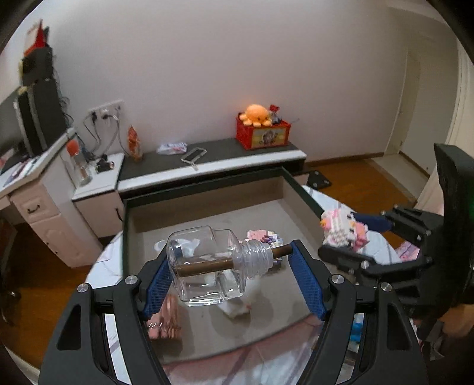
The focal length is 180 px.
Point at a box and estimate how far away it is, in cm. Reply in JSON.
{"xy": [252, 138], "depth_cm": 111.0}
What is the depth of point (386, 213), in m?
0.141
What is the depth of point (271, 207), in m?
0.326
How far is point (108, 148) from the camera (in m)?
0.976
